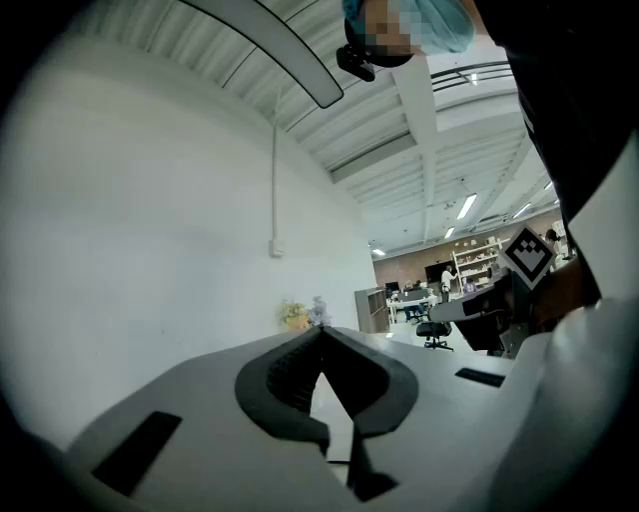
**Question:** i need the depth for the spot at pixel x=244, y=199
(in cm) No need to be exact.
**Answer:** 77 cm

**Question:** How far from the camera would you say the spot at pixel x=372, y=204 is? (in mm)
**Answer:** 2834 mm

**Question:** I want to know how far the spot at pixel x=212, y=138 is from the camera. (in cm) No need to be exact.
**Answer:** 63 cm

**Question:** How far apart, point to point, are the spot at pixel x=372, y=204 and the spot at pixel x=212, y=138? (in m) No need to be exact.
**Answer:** 2.79 m

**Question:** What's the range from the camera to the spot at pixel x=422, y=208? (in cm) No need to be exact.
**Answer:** 306 cm

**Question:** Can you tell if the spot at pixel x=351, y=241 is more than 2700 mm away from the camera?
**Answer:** no

